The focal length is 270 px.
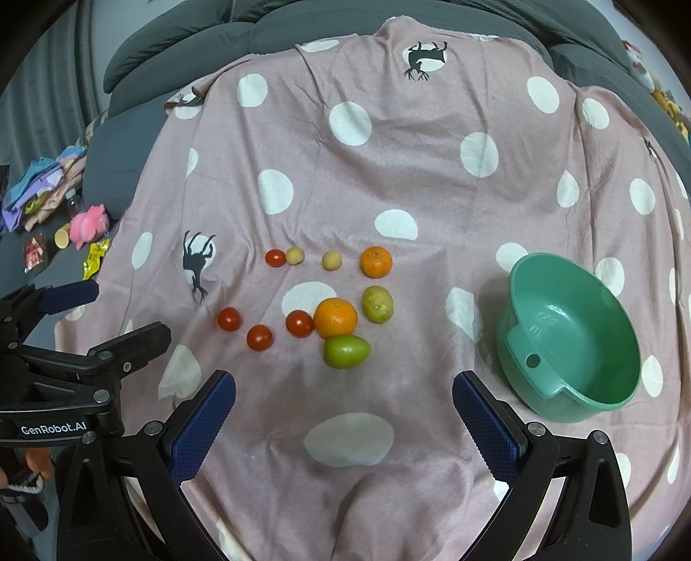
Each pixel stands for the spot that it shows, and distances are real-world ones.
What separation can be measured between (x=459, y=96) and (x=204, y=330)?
46.9 centimetres

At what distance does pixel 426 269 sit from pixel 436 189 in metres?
0.142

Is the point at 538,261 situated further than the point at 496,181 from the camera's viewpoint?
No

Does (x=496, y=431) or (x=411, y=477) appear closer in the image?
(x=496, y=431)

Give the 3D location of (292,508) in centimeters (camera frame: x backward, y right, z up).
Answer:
(-15.3, -4.0, -16.2)

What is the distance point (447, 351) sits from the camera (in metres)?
0.236

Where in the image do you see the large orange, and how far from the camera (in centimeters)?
(336,317), 26.8 centimeters

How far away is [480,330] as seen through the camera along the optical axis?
0.902 feet

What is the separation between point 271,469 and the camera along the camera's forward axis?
0.542 feet

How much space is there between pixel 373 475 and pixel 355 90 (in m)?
0.466

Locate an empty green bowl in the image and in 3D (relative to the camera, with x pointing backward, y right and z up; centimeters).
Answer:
[569,332], at (-24.5, 28.5, -4.6)

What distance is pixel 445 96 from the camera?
28.8 cm

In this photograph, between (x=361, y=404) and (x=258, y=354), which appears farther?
(x=258, y=354)

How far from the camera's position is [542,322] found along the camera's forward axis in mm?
265

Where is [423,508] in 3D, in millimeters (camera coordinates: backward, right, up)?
(-147, 59, -161)

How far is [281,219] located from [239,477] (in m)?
0.337

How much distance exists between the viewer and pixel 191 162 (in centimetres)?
35.3

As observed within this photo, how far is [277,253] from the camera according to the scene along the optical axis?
0.371 metres

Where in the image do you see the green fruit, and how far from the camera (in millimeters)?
(346, 351), 247 millimeters

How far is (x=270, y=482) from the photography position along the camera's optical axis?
16.0 cm
